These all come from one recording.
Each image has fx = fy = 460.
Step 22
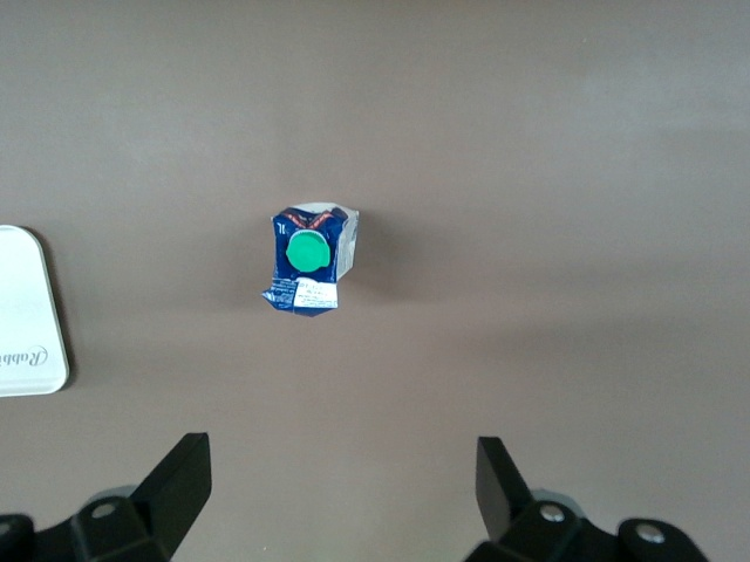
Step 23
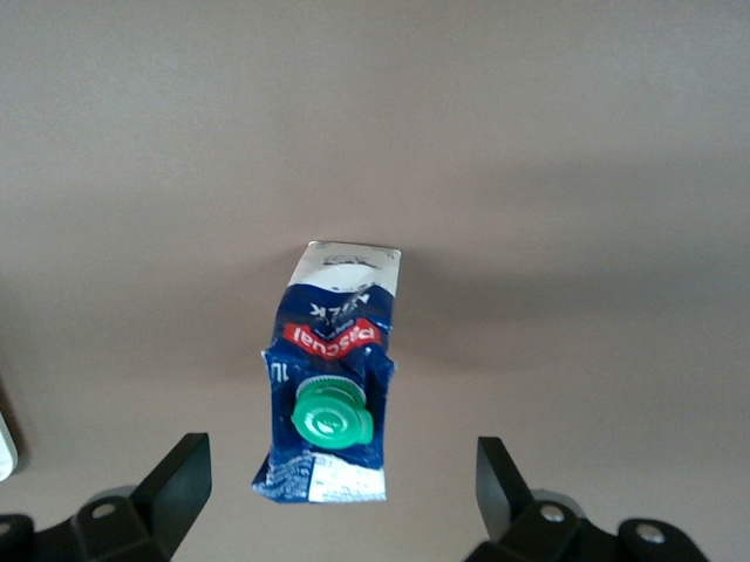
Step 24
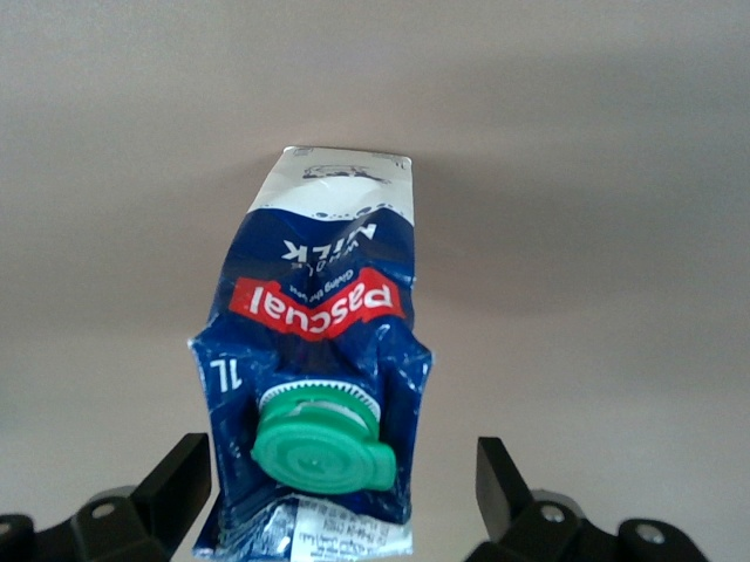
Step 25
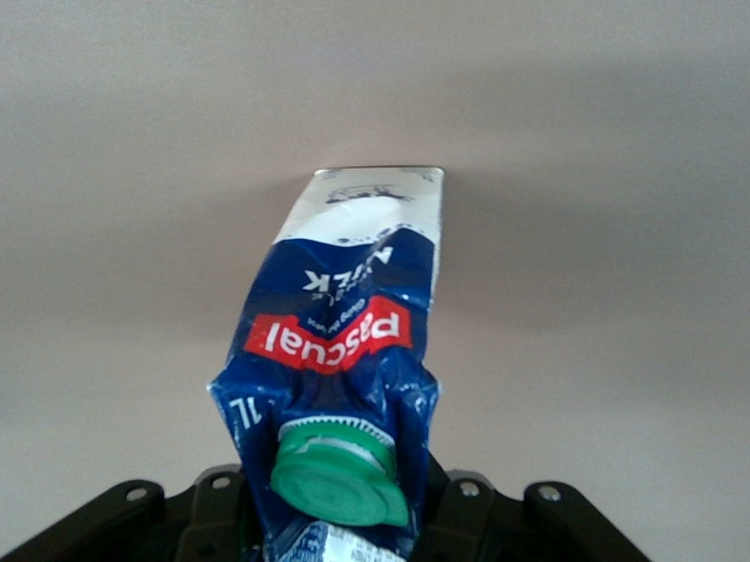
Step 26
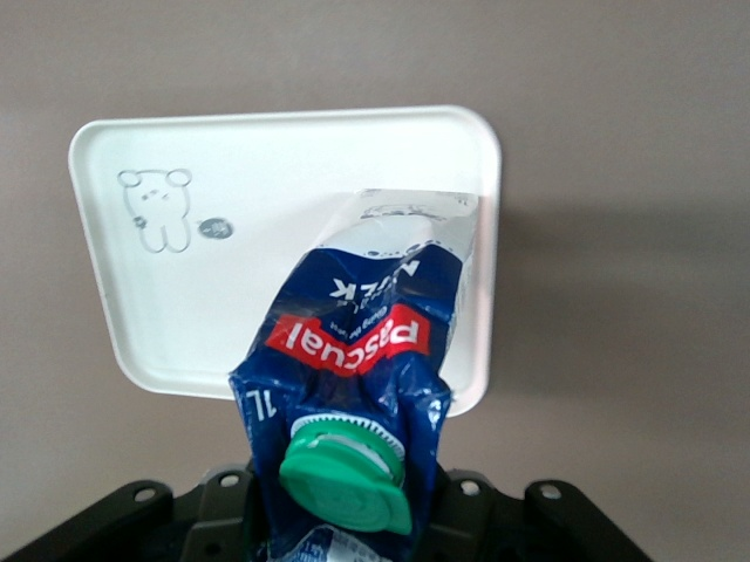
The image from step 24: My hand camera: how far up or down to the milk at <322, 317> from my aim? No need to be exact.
2 inches up.
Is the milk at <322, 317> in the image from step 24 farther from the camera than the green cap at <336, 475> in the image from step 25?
Yep.
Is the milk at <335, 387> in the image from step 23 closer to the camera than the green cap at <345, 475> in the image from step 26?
Nope.
